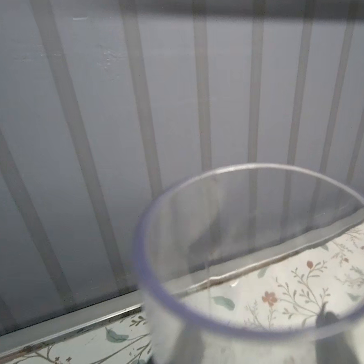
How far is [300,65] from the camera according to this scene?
273mm

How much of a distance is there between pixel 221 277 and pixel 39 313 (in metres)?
0.339

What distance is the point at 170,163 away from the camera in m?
0.304

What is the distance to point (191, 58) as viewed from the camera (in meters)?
0.254

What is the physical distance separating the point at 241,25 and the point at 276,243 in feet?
0.754

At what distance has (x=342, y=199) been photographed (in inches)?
2.63

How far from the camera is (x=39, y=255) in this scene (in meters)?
0.329

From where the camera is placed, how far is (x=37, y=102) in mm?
254

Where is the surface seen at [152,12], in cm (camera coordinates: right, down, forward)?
(-2.1, -12.9, 23.2)

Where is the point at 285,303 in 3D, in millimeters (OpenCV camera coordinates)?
(29, 32, 74)

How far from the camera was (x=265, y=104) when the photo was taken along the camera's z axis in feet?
0.951

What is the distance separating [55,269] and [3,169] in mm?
117

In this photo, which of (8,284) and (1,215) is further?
(8,284)

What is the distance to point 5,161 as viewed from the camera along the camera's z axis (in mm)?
275

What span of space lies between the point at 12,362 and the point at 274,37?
38.7 cm

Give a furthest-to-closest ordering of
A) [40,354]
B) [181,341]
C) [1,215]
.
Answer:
[40,354], [1,215], [181,341]

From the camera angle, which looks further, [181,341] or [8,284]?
[8,284]
